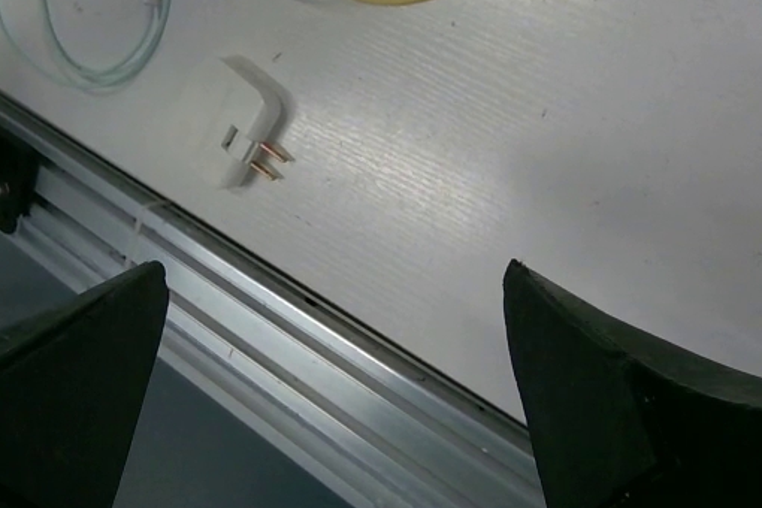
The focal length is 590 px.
Lining my fingers up with the white adapter at pixel [232, 96] takes a sideways move of 6.2 cm left.
The axial distance from the jaws to the white adapter at pixel [232, 96] is 16.9 cm.
